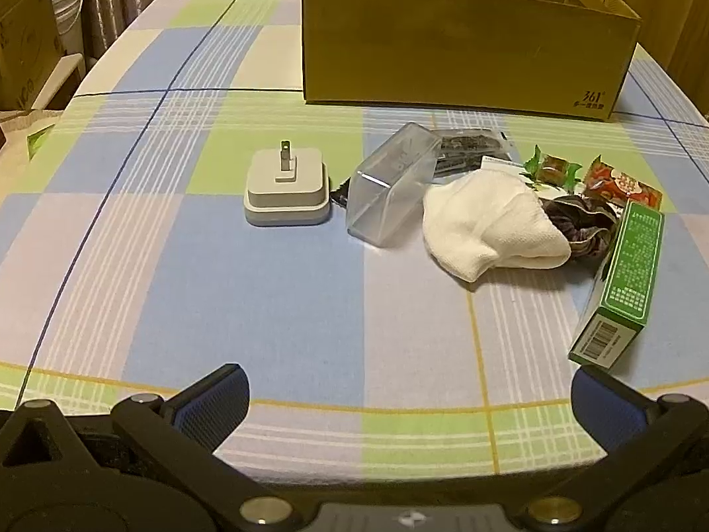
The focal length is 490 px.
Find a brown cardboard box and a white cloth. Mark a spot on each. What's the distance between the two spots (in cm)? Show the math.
Brown cardboard box: pixel (403, 18), depth: about 41.6 cm
White cloth: pixel (484, 221), depth: about 32.5 cm
Gap in the image plane: about 19.9 cm
Depth gap = 41.6 - 32.5 = 9.1 cm
Distance = sqrt(gap in the image plane^2 + depth gap^2) = sqrt(19.9^2 + 9.1^2) = 21.9 cm
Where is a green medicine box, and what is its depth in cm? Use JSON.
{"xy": [620, 299], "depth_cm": 26.7}
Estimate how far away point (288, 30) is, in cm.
59.7
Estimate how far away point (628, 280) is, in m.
0.277
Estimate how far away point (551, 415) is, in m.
0.274
